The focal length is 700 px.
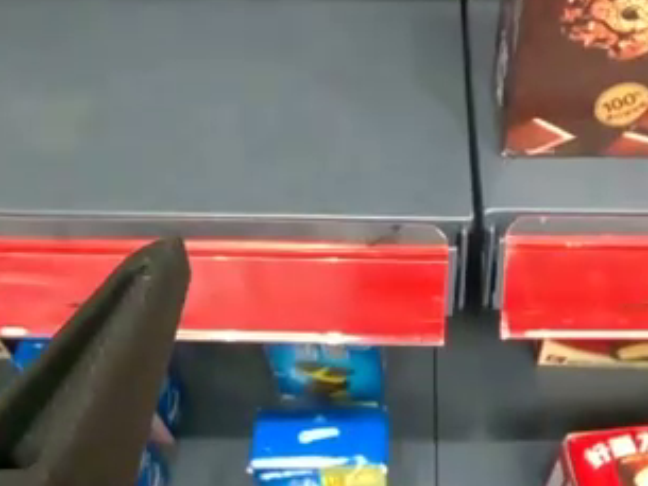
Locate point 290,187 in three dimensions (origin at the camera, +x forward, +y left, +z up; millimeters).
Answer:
(259, 12, 20)

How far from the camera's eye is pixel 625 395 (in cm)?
58.7

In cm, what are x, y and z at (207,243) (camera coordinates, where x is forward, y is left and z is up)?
(25.2, 4.0, 0.0)

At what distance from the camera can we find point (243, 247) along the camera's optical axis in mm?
248

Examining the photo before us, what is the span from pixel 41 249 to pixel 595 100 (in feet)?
0.651

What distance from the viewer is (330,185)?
25.7 cm

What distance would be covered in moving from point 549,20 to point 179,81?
159 millimetres

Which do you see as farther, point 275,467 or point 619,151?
point 275,467

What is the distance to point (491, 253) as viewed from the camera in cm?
24.1

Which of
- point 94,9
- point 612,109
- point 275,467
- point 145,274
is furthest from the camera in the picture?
point 275,467

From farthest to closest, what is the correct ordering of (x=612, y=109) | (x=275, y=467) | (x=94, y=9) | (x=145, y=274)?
(x=275, y=467), (x=94, y=9), (x=612, y=109), (x=145, y=274)

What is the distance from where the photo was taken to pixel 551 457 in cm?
56.2

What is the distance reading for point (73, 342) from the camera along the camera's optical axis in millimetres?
96

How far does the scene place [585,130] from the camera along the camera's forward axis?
23.9 centimetres

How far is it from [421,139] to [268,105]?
0.065m

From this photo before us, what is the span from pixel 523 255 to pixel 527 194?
2.4 centimetres

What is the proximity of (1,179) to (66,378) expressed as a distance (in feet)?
0.683

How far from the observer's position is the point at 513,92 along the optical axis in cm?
23.1

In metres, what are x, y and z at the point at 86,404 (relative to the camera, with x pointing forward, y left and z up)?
(0.088, 0.028, -0.020)

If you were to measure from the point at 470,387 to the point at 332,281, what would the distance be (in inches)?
15.85

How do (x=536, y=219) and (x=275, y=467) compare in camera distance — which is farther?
(x=275, y=467)

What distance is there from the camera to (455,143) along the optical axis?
10.39 inches
